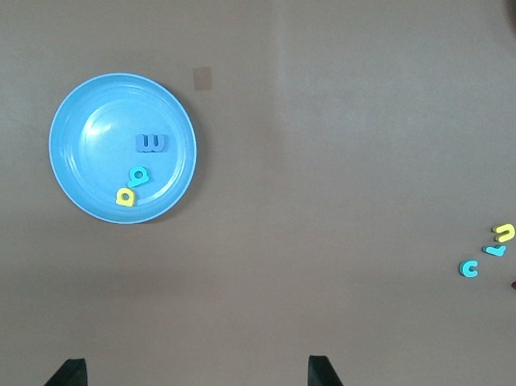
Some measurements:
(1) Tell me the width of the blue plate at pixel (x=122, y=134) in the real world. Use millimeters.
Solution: Close to 195 millimeters.
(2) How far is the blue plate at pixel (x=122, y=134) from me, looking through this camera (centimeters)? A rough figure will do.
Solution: Depth: 51 centimeters.
